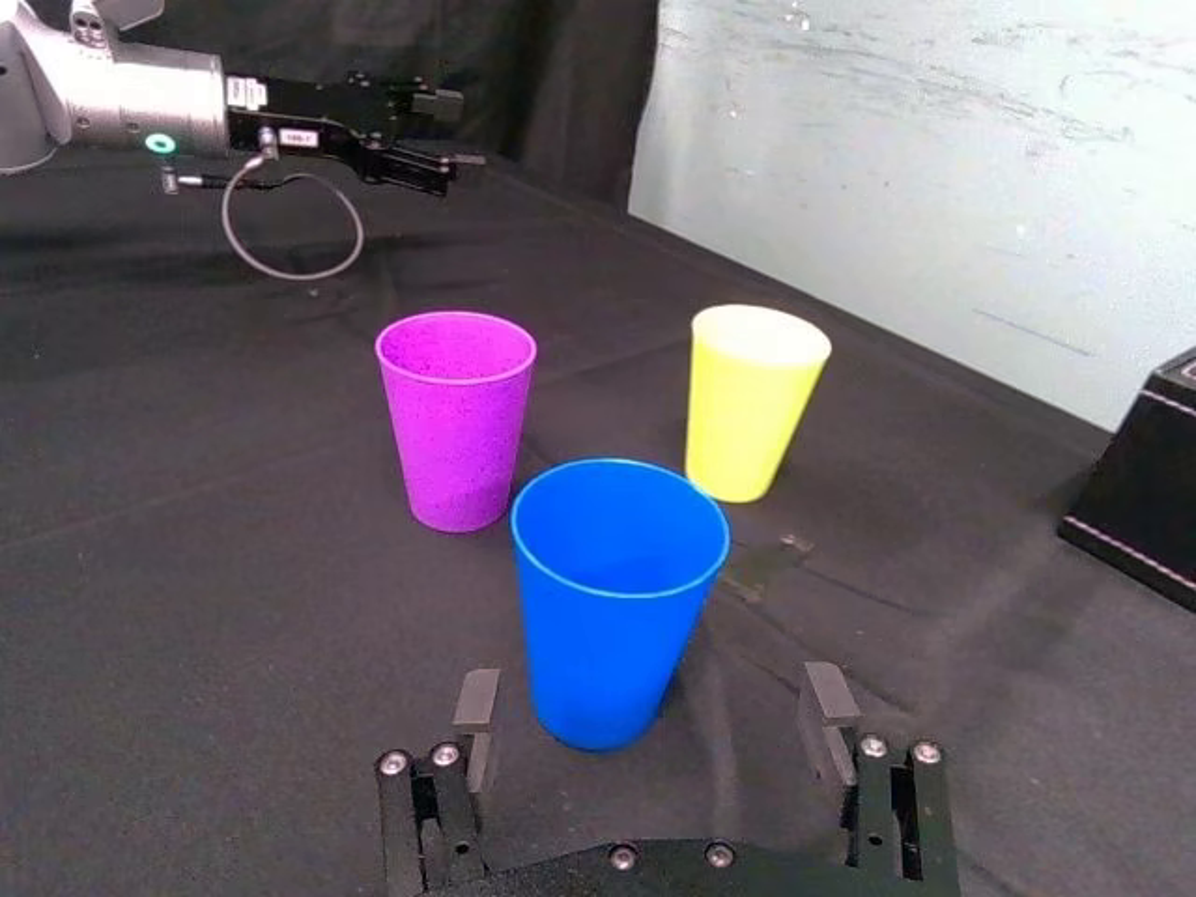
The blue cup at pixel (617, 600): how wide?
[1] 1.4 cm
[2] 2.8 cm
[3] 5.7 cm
3
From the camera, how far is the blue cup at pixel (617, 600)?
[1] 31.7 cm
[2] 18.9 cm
2
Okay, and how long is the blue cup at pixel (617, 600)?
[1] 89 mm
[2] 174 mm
1
